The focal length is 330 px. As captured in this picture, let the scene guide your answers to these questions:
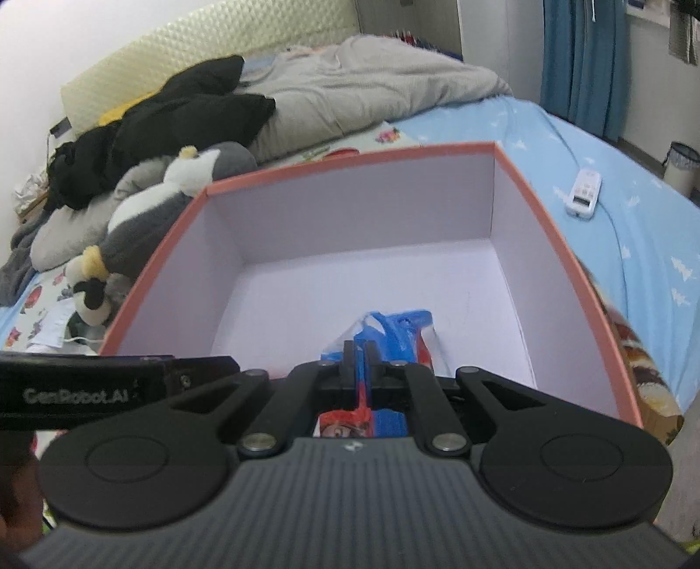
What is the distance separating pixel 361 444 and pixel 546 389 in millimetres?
194

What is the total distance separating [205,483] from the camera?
4.5 cm

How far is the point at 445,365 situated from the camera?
0.246 metres

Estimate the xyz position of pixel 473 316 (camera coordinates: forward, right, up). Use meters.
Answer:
(0.275, 0.105, -0.039)

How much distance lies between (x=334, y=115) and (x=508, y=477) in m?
0.646

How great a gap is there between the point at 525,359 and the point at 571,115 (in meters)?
2.186

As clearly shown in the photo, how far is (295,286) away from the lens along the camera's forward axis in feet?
1.139

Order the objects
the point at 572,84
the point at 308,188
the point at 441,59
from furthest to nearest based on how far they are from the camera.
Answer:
the point at 572,84
the point at 441,59
the point at 308,188

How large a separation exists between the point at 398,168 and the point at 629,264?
27.8cm

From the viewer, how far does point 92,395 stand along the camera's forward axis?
0.065 m

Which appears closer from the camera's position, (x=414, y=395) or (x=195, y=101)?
(x=414, y=395)

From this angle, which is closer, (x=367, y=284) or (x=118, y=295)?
(x=367, y=284)

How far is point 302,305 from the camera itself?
325 millimetres

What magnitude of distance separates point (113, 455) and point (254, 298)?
306 millimetres

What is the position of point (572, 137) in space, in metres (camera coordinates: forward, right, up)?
(0.501, 0.434, 0.270)

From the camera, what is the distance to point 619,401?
0.100 m

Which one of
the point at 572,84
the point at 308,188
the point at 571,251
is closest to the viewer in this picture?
the point at 571,251

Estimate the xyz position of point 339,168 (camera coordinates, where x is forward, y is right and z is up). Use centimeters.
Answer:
(29.6, -1.4, 9.8)

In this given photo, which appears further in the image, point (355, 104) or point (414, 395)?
point (355, 104)

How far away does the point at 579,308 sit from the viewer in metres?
0.148

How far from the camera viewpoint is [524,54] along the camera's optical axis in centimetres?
148.7

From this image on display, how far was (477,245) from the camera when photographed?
334 mm

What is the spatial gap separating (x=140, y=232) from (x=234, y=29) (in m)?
1.624
